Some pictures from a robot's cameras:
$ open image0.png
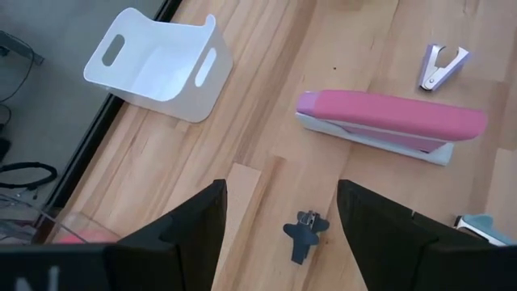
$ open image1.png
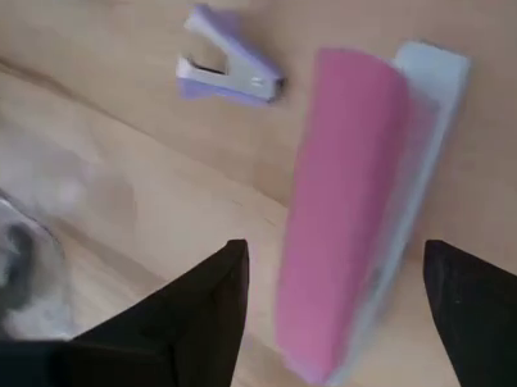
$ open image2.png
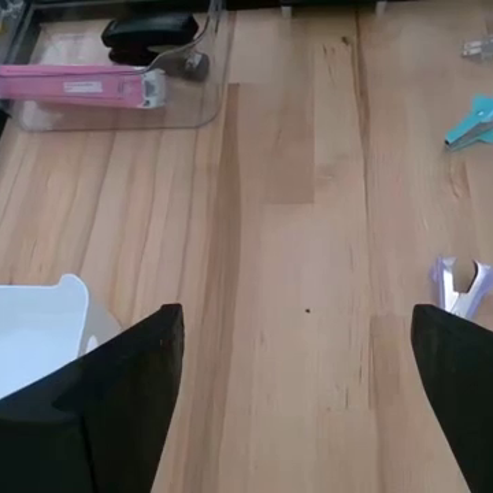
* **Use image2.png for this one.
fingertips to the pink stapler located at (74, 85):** 16 inches
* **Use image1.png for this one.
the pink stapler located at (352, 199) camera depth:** 5 inches
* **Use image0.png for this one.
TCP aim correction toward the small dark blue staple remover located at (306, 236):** right by 1 inch, down by 4 inches
